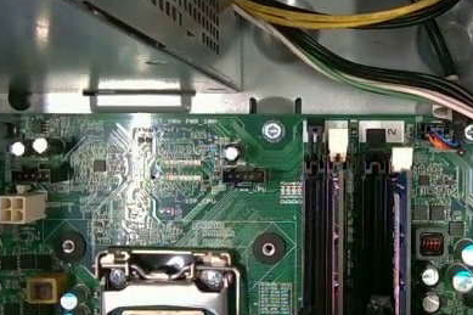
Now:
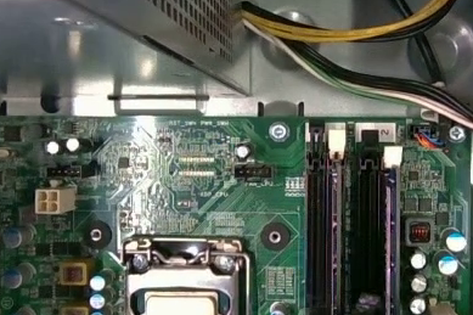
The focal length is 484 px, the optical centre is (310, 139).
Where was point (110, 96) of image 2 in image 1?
[85, 91]
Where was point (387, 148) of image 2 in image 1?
[395, 150]
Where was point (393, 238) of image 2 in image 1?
[402, 252]
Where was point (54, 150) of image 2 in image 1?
[19, 151]
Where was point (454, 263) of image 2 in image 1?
[470, 278]
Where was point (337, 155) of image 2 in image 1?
[338, 157]
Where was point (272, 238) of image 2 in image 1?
[266, 251]
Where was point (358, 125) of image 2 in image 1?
[362, 124]
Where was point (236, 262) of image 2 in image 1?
[225, 277]
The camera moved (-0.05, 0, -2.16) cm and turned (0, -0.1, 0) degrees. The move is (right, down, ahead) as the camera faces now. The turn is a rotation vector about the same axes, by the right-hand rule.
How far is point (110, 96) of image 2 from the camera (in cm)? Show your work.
Same point in image 1: (85, 91)
Lens distortion: small
Without the rotation = (85, 91) rotated by (0, 0.1, 0) degrees = (86, 91)
Parallax in x = 86 - 110 = -24 px
Pixels from centre = 86 - 310 = -224 px
Depth = (focal length × move right - pixels from centre × move ahead) / parallax = (484 × (-0.05) - (-224) × (-2.16)) / (-24) = (-24.2 - 483.84) / (-24) = -508.04 / (-24) = 21.2 cm
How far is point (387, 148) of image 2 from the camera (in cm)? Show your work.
Same point in image 1: (395, 150)
Lens distortion: small
Without the rotation = (395, 150) rotated by (0, 0.1, 0) degrees = (396, 150)
Parallax in x = 396 - 387 = 9 px, too small to triangulate
Estimated depth ≈ 18.0 cm
